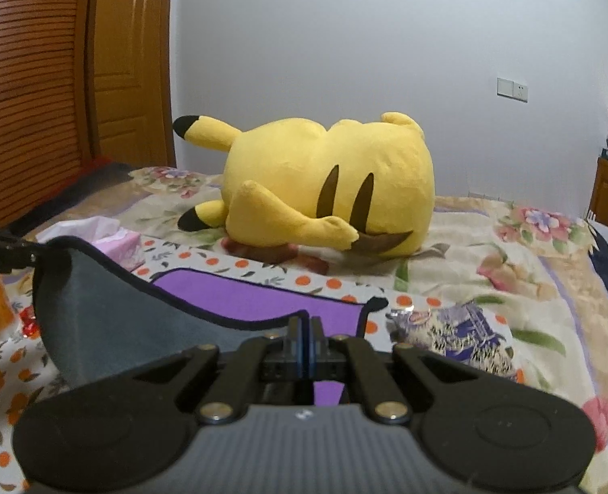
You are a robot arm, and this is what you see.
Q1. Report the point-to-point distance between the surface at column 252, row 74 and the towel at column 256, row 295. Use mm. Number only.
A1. 1500

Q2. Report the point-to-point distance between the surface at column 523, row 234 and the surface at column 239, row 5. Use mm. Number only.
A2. 1761

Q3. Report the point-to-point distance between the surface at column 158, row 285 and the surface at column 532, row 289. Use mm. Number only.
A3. 588

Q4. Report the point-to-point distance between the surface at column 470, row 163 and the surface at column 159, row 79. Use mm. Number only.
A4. 1840

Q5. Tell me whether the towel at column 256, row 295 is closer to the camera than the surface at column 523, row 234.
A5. yep

